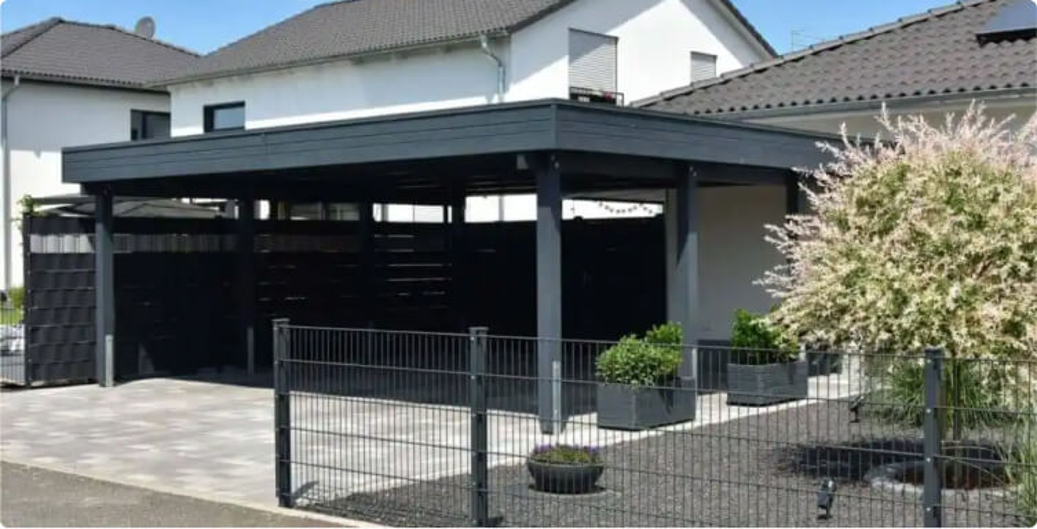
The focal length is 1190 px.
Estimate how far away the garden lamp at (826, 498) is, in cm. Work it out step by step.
Endpoints: (829, 478), (820, 519)
Physical size: about 24.5 cm
Apparent size = sqrt((829 - 820)^2 + (519 - 478)^2) = 42 px
Distance from the camera = focal length * physical size / apparent size = 1190 * 24.5 / 42 = 694.2 cm
